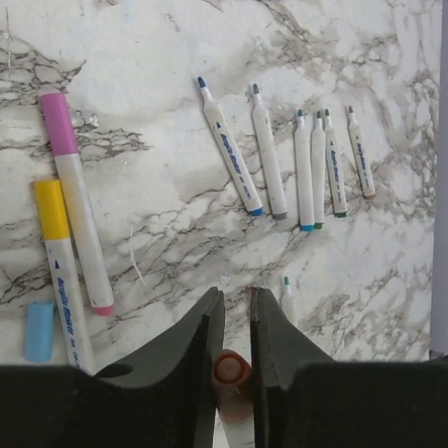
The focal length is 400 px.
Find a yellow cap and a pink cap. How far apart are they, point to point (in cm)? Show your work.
Yellow cap: at (49, 201), depth ~ 20.1 cm
Pink cap: at (52, 103), depth ~ 19.6 cm
Gap across the image ~ 4.9 cm
Depth gap = 20.1 - 19.6 = 0.5 cm
Total distance = sqrt(gap across the image**2 + depth gap**2) = sqrt(4.9**2 + 0.5**2) = 4.9 cm
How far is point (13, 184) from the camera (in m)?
0.194
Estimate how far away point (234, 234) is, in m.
0.315
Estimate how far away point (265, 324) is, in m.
0.103
